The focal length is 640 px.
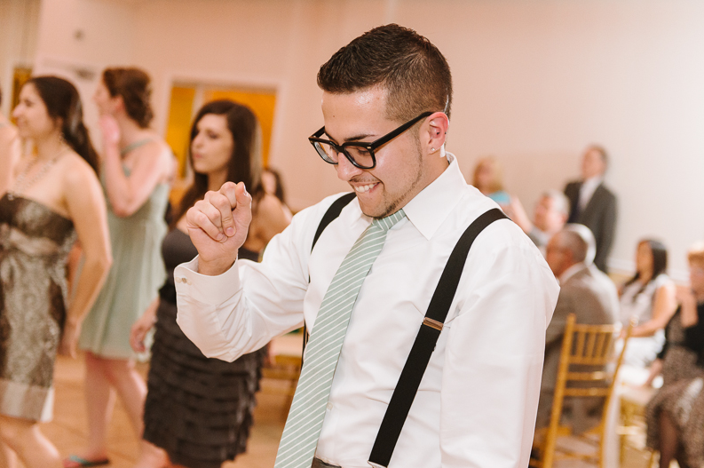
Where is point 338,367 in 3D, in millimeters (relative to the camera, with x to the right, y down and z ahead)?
(-26, 257, 1241)

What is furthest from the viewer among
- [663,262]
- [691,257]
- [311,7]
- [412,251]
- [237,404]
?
[311,7]

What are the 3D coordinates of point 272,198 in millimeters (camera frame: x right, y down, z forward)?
(-322, -143, 2591)

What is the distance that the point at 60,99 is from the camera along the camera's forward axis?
2.48 meters

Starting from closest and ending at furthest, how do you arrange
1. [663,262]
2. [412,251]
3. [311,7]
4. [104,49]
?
[412,251], [663,262], [104,49], [311,7]

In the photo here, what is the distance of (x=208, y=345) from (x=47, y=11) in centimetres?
379

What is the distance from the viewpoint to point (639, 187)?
678cm

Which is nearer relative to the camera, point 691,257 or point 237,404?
point 237,404

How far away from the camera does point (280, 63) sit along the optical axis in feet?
27.2

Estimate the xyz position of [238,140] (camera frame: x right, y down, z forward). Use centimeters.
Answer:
(-44, -36, 249)

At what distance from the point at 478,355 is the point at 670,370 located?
10.7 ft

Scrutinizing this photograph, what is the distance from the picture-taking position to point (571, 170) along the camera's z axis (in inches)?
281

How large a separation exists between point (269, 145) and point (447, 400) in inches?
301

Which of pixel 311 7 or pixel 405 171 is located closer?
pixel 405 171

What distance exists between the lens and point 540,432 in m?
3.49

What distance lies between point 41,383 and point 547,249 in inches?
114

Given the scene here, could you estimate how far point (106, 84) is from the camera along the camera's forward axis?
3.20 m

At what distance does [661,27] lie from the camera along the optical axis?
22.0 feet

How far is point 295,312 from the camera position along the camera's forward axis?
1.51 m

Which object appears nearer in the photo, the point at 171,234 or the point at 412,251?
the point at 412,251

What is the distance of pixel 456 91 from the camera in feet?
25.0

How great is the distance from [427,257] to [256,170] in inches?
57.8

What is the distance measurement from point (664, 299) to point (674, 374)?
1228mm
